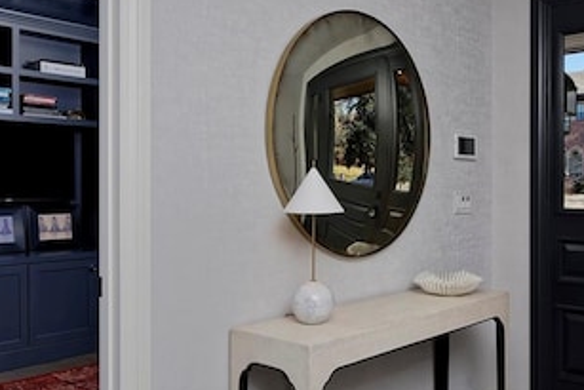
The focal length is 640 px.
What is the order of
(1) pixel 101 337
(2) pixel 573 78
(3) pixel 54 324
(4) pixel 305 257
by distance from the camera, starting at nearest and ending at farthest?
(1) pixel 101 337 → (4) pixel 305 257 → (2) pixel 573 78 → (3) pixel 54 324

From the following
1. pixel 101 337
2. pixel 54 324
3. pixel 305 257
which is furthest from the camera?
pixel 54 324

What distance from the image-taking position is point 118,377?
75.5 inches

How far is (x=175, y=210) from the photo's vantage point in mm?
2048

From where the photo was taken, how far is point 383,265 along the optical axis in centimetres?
280

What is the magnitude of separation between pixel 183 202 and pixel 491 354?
84.3 inches

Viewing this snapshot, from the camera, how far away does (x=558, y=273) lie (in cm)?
320

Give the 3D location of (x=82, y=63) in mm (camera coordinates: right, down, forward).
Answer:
(-1625, -1037, 5344)

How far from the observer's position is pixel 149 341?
1958 mm

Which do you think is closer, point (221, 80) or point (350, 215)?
point (221, 80)

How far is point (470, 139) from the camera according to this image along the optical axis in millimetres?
3287

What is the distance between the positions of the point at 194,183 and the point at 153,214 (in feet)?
0.60

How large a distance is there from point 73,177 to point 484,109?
326cm

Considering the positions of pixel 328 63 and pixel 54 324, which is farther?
pixel 54 324

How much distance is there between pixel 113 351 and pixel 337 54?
140 centimetres

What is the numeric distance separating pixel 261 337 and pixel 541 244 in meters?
1.84

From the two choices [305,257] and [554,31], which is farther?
[554,31]

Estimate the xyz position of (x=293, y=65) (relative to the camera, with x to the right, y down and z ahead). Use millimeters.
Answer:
(14, -481, 2412)

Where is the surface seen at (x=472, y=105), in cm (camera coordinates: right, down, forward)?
(96, -47, 332)

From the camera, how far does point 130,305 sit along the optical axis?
6.29ft

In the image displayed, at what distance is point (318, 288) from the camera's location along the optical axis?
88.2 inches

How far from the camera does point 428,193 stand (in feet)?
10.0

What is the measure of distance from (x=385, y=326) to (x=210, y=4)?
1.22 m
